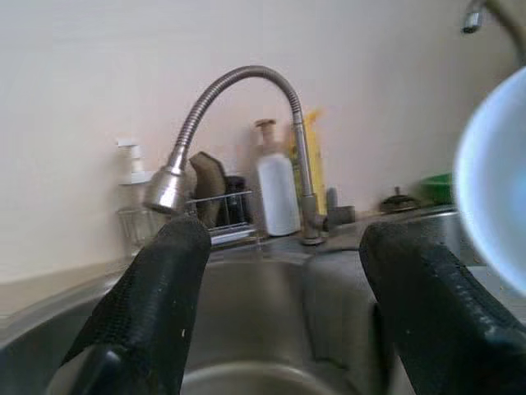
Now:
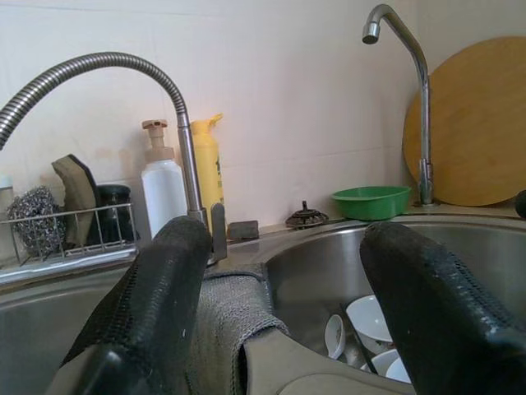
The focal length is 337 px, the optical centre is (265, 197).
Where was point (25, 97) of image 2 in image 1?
[197, 108]
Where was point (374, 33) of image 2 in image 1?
[476, 22]
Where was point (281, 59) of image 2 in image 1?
[372, 53]
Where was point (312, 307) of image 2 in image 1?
hidden
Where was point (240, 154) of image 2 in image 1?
[335, 145]
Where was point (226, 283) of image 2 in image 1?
[343, 256]
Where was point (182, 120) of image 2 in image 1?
[297, 118]
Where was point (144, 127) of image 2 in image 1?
[257, 125]
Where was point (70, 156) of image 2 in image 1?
[201, 153]
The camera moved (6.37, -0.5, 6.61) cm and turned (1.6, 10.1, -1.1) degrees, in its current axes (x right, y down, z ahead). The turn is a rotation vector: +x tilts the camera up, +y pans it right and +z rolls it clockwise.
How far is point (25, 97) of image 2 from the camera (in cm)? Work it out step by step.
In image 1: (197, 108)
Lens distortion: small
With the camera's turn undone = (197, 108) rotated by (-1.6, -10.1, 1.1) degrees = (135, 112)
Parallax in x = 135 - 25 = 110 px
Pixels from centre = 135 - 265 = -130 px
Depth = (focal length * move right - pixels from centre * move ahead) / parallax = (337 * 6.37 - (-130) * 6.61) / 110 = (2146.69 - (-859.3)) / 110 = 3005.99 / 110 = 27.3 cm
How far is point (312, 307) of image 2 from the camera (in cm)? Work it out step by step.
In image 1: hidden, so can't triangulate
Depth by eye ≈ 50.7 cm
